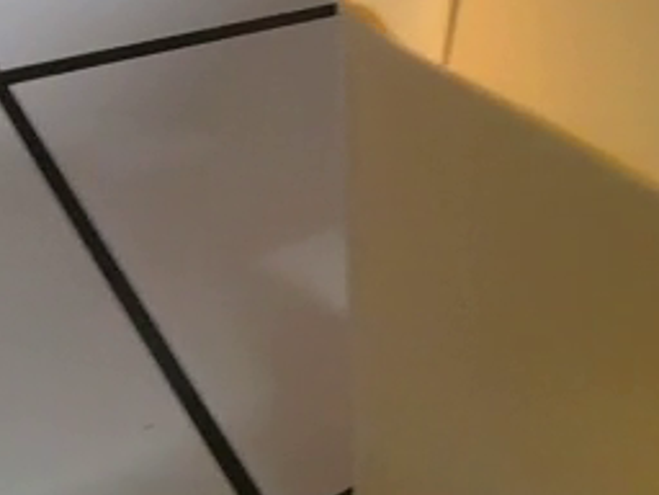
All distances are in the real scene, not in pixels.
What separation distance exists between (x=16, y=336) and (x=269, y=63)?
0.297ft

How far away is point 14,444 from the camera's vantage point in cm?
14.7

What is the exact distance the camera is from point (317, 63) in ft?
0.74

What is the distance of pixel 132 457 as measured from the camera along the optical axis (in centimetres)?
15.3

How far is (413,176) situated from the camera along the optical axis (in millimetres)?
96

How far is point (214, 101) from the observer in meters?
0.21

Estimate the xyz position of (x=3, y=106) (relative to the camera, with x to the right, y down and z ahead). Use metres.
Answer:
(-0.061, -0.026, 0.185)

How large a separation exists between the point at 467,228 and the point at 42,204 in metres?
0.10

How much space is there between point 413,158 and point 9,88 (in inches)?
4.66

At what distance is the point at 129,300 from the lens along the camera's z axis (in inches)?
6.70

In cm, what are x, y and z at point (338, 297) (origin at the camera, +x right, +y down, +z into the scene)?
(0.1, 0.9, 18.8)

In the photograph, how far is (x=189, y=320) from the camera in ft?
0.56

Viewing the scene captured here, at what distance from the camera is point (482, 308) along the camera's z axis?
99 mm

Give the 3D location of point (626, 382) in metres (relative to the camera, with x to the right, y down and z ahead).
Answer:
(0.025, 0.012, 0.092)

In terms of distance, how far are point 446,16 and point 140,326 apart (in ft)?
0.24

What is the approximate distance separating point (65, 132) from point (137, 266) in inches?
1.26

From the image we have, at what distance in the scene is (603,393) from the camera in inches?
3.71
